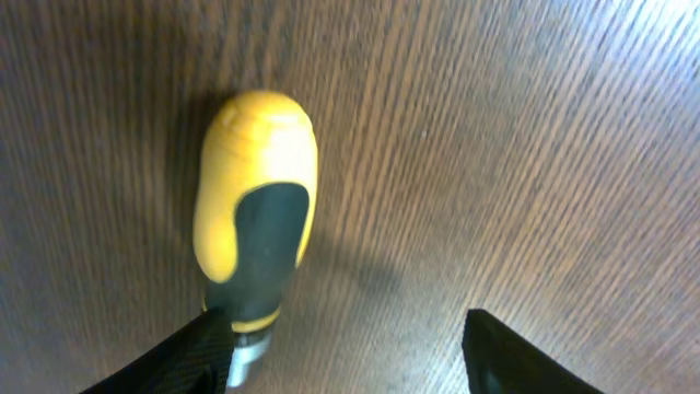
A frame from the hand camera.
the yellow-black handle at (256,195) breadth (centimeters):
3
